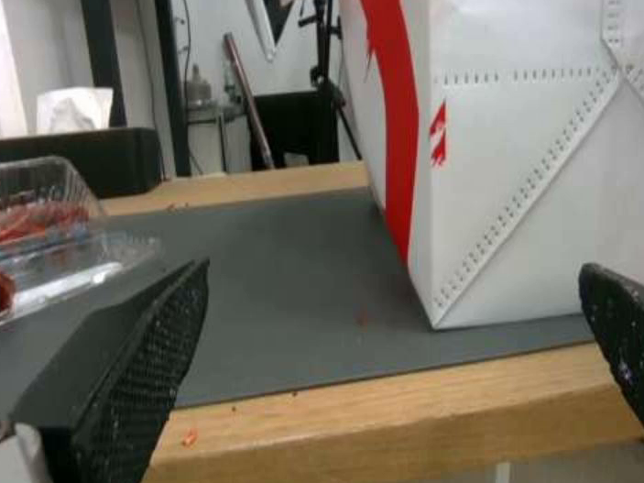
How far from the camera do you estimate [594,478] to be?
1.222 meters

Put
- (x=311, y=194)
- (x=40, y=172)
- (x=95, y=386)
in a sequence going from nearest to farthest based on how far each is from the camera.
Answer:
(x=95, y=386) → (x=40, y=172) → (x=311, y=194)

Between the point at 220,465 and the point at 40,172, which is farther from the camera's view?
the point at 40,172

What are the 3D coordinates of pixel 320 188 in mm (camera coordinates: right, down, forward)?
(-1, -56, 640)

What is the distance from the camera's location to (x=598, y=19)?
202mm

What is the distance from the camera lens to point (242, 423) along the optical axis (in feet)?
0.631

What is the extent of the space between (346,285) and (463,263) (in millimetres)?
99

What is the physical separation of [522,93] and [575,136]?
3.2 centimetres

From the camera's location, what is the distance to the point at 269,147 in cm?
287.7

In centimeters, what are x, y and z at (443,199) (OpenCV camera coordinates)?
(6.1, -1.5, 21.8)

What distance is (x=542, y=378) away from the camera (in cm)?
18.7

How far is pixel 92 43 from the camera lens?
3.009 feet

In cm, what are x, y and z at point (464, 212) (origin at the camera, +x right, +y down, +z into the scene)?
(7.2, -1.1, 21.9)

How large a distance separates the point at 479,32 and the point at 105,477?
198 millimetres

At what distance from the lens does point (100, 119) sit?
0.750m

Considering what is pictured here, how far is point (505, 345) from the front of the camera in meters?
0.212

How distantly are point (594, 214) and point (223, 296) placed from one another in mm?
237

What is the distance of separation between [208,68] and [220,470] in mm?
2681

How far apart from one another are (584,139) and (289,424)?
17.5 cm

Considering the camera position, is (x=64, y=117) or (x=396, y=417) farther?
(x=64, y=117)

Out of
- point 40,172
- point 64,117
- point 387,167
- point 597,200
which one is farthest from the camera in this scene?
point 64,117

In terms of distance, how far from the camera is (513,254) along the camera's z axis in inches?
8.76
